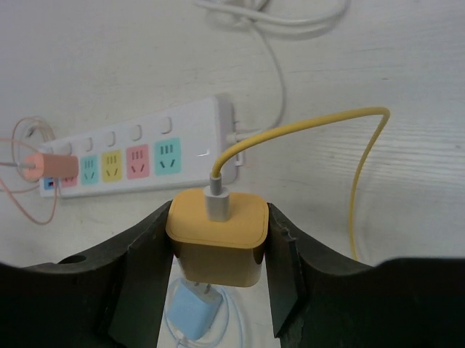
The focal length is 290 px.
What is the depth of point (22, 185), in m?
0.48
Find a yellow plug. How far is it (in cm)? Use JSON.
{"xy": [216, 253], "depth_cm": 11.8}
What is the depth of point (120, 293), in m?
0.07
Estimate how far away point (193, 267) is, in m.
0.13
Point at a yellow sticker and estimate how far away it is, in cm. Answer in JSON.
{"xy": [112, 161], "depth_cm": 31.9}
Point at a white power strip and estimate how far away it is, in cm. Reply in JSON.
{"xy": [167, 148], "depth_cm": 27.8}
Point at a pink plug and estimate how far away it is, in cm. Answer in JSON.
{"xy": [49, 166], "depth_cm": 31.9}
